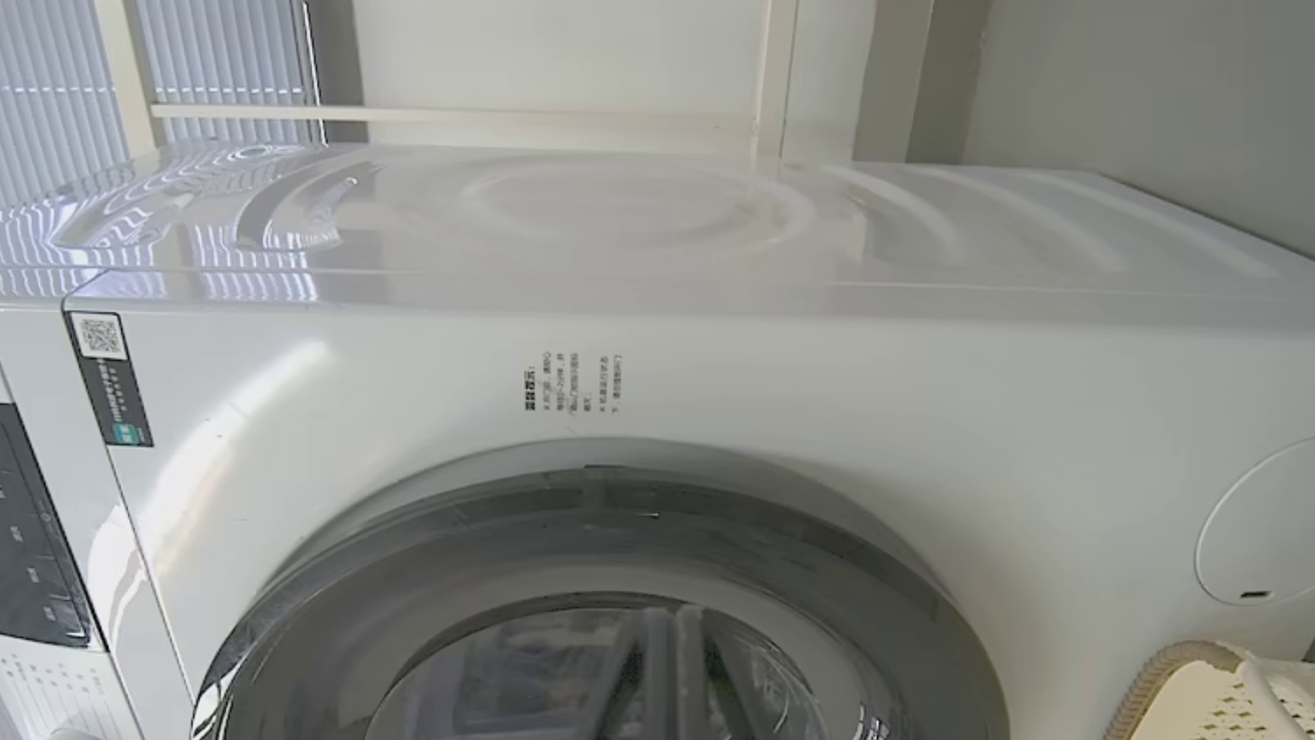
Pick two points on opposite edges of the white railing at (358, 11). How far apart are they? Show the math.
True size ≈ 82.6 cm
Edges: (95, 11), (796, 11)
Size in the image = 796 - 95 = 701 px
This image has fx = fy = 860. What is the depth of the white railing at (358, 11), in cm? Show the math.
Depth = focal length × true size / size in the image = 860 × 82.6 / 701 = 101.3 cm
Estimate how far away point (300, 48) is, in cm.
107.4
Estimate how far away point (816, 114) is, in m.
1.127
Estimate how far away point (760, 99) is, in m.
1.083
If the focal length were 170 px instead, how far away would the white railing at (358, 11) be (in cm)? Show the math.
Depth = focal length × true size / size in the image = 170 × 82.6 / 701 = 20.0 cm
